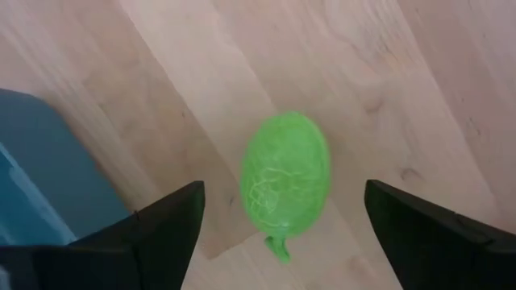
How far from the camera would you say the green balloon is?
12.5 centimeters
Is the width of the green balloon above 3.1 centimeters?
Yes
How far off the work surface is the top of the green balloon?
4.8 centimeters
